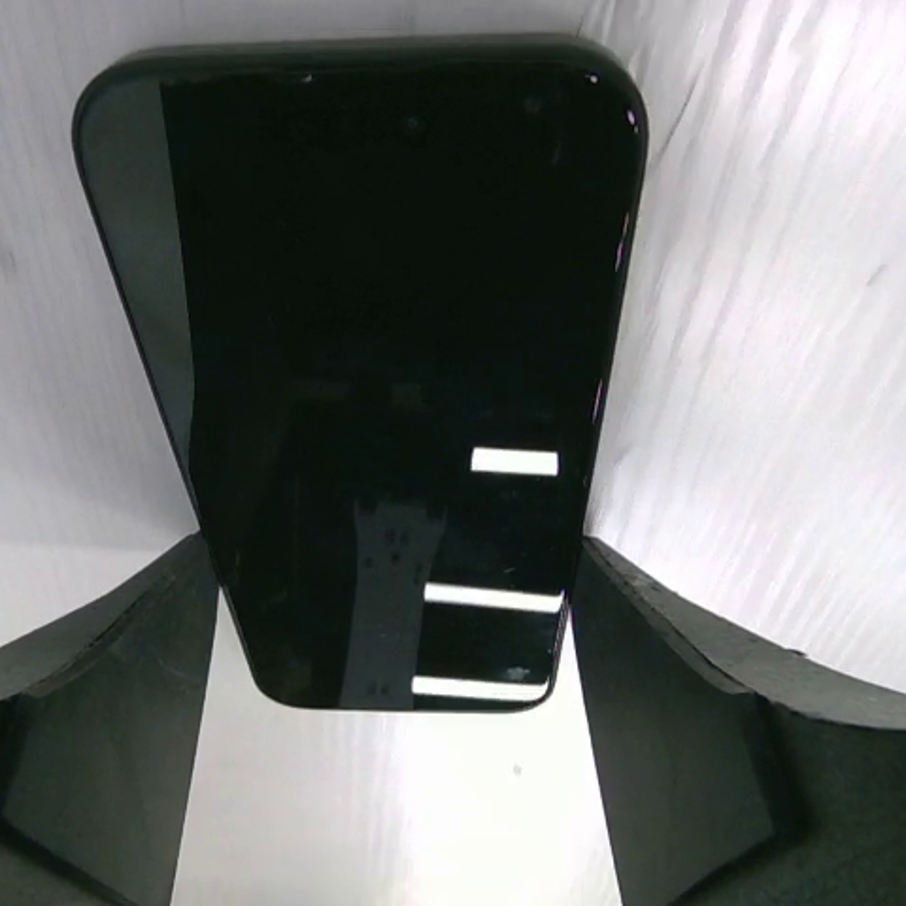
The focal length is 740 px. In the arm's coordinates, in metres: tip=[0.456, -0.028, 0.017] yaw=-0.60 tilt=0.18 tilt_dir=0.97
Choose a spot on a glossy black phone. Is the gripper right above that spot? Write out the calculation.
Glossy black phone: at (367, 240)
Where the gripper would land: (398, 550)
Offset right in the picture ≈ -0.004 m
Offset up in the picture ≈ 0.069 m
Picture right, in the arm's axes = (cos(yaw), sin(yaw)) = (cos(-0.60), sin(-0.60)) = (0.825, -0.565)
Picture up, in the arm's axes = (-sin(yaw), cos(yaw)) = (0.565, 0.825)
Move = offset right * picture right + offset up * picture up = -0.004 * (0.825, -0.565) + 0.069 * (0.565, 0.825) = (0.036, 0.059) m
Goal = tip + move = (0.456, -0.028) + (0.036, 0.059) = (0.492, 0.031) m
Length of the move = sqrt(0.036^2 + 0.059^2) = 0.069 m
Lined up (within 0.02 m)? 0.069 >= 0.02, so no
